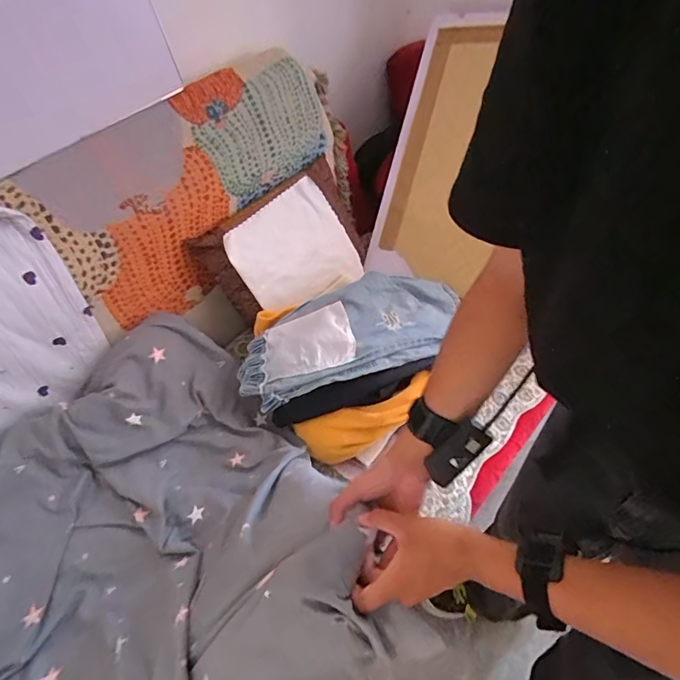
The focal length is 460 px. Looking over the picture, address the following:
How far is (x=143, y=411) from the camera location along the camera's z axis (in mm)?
862

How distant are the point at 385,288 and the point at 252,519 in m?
0.542

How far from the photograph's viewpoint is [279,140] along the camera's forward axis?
40.15 inches

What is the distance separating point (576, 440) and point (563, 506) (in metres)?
0.080

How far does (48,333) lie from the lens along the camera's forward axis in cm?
83.3

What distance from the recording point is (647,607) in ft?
1.044

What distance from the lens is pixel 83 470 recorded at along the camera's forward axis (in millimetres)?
832

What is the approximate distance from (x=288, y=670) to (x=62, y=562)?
522mm

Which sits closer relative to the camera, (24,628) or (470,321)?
(470,321)

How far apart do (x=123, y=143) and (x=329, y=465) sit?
0.761 m

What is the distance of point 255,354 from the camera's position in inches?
36.91

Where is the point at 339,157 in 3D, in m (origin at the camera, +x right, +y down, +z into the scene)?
(-0.001, -0.468, 1.194)

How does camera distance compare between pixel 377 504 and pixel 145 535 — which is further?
pixel 145 535

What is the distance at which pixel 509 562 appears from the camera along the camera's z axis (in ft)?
1.303

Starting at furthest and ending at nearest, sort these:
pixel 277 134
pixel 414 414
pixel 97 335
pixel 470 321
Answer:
pixel 277 134
pixel 97 335
pixel 414 414
pixel 470 321

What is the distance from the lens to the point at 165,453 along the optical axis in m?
0.879

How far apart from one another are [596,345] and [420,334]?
396 millimetres

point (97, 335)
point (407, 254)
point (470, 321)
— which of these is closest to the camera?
point (470, 321)

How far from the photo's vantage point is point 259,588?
497 millimetres

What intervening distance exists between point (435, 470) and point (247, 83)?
0.911 metres

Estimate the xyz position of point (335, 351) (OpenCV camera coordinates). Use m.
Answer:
(-0.008, 0.021, 0.874)

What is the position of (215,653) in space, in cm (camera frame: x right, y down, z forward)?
(-13.3, 33.3, 49.4)

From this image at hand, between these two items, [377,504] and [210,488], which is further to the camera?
[210,488]
